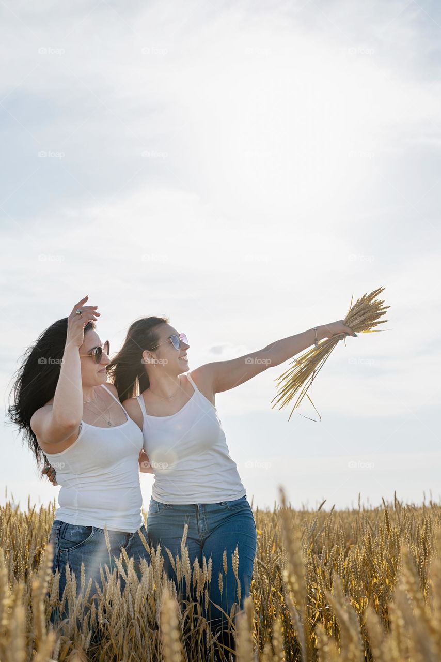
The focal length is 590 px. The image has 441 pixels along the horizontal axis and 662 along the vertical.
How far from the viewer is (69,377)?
2.88 meters

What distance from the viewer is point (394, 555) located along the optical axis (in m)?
2.77

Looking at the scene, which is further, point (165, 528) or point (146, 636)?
point (165, 528)

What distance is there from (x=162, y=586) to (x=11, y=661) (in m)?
1.46

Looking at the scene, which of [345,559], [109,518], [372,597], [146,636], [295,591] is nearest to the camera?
[295,591]

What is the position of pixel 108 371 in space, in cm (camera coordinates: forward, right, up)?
(402, -77, -28)

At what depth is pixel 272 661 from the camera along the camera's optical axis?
1.30 m

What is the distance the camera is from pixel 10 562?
282 centimetres

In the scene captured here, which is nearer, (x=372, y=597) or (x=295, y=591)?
(x=295, y=591)

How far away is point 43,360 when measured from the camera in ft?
11.5

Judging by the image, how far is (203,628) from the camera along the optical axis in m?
2.33

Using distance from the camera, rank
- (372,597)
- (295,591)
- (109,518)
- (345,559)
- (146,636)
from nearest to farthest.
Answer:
1. (295,591)
2. (146,636)
3. (372,597)
4. (109,518)
5. (345,559)

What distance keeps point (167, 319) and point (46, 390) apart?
1.04 metres

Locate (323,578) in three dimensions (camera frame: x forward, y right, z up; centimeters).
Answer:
(312, 55, -131)

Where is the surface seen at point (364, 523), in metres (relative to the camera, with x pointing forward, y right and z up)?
(4.40, 1.08, -1.43)

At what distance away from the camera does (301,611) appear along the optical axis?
3.73ft

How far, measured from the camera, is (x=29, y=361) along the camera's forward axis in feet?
11.7

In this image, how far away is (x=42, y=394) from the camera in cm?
343

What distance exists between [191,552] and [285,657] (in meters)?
0.97

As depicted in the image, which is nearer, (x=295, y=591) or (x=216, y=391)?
(x=295, y=591)

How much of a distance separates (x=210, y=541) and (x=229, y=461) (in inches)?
19.7

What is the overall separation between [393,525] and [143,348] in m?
1.89

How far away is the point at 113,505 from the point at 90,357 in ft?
2.81
